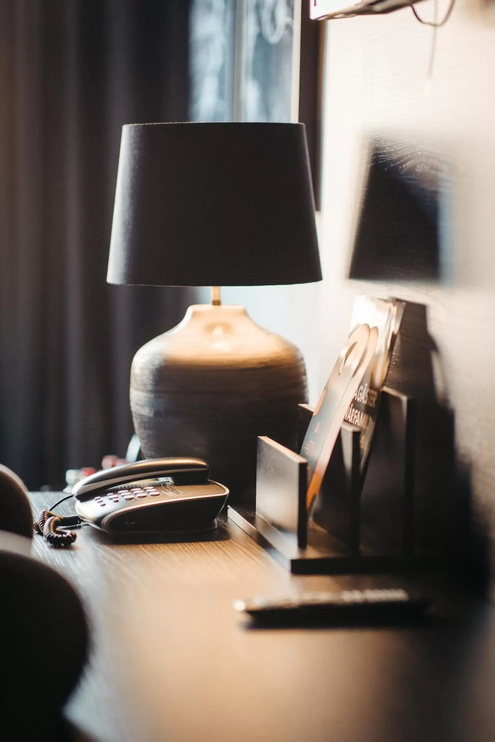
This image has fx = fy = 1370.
The object referred to as the desk telephone at <140, 499> is roughly 0.22 m long.
At full length, the table lamp at <214, 245> measures close to 0.48 m.
Edge to edge, the ceramic lamp base at <217, 393> spans 0.23 m.
The real-world width of the table lamp at <214, 245> is close to 0.27 m.
